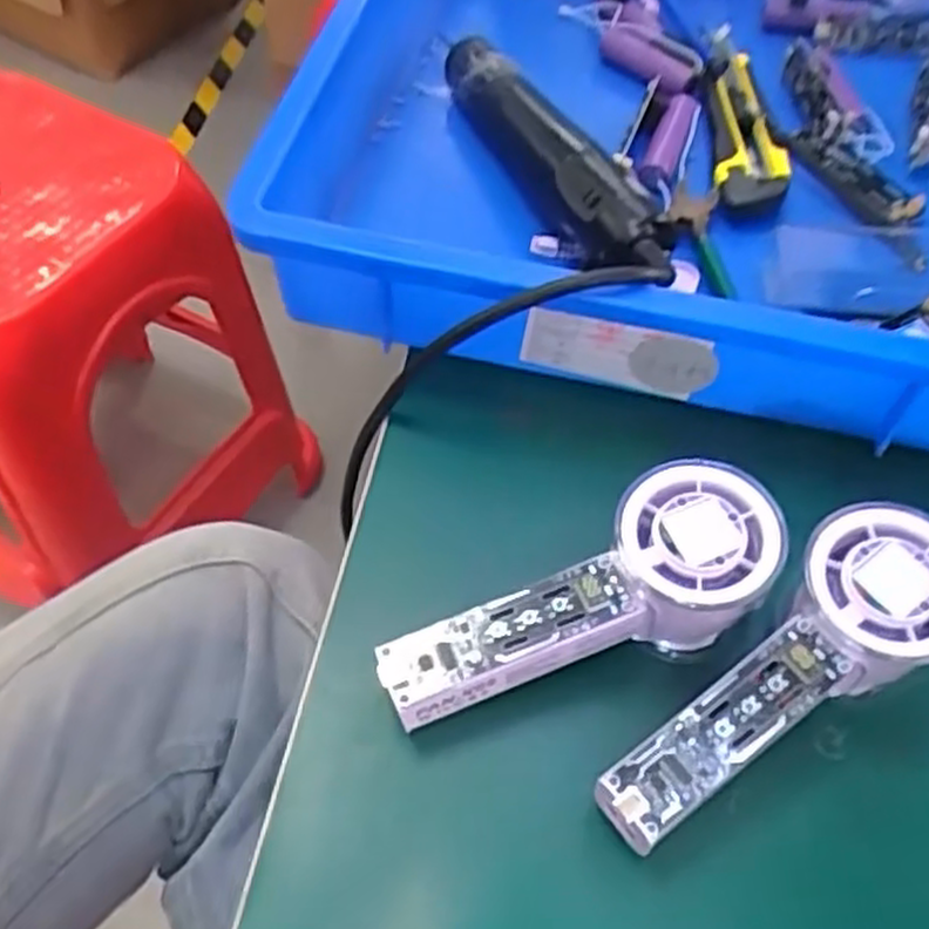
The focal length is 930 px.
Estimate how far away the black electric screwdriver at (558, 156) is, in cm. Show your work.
Edges: (449, 53), (672, 276)
Real span parallel to the image plane ≈ 15.9 cm
Apparent span = √((672 − 449)² + (276 − 53)²) = 315 px
Distance = focal length × real span / apparent span = 930 × 15.9 / 315 = 46.9 cm
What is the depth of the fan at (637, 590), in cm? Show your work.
Edges: (410, 731), (773, 498)
Real span parallel to the image plane ≈ 15.9 cm
Apparent span = √((773 − 410)² + (731 − 498)²) = 431 px
Distance = focal length × real span / apparent span = 930 × 15.9 / 431 = 34.3 cm
